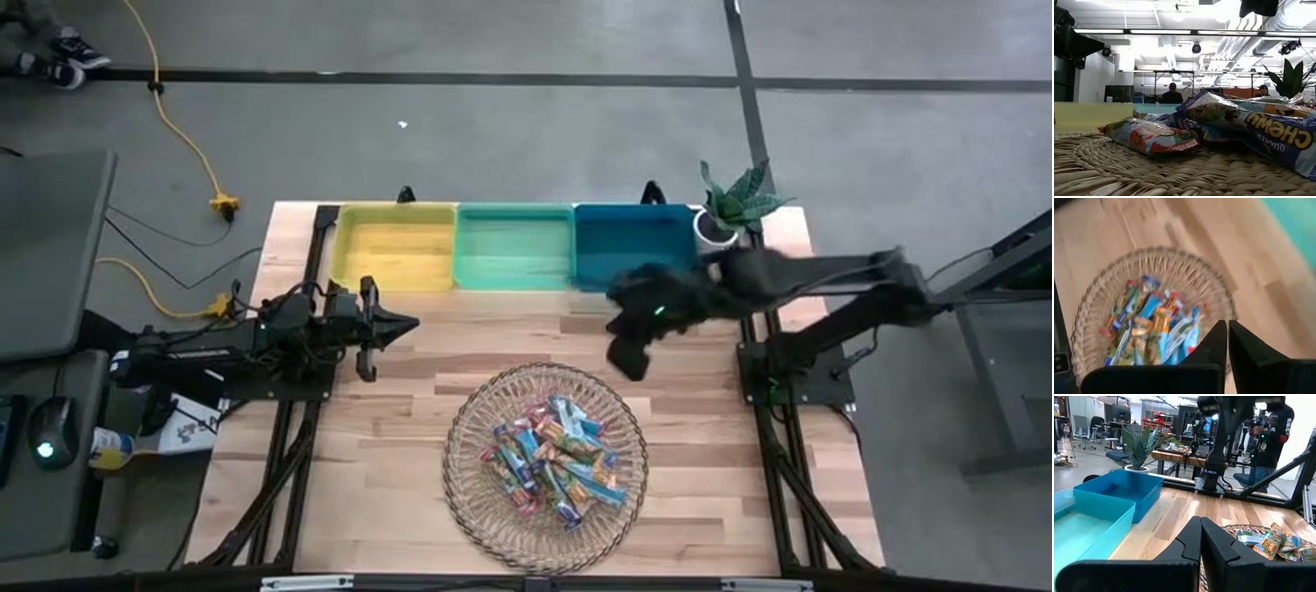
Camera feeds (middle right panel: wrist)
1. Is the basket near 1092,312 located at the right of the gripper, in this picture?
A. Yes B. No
B
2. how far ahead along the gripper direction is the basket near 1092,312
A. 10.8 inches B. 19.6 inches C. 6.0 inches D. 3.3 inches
A
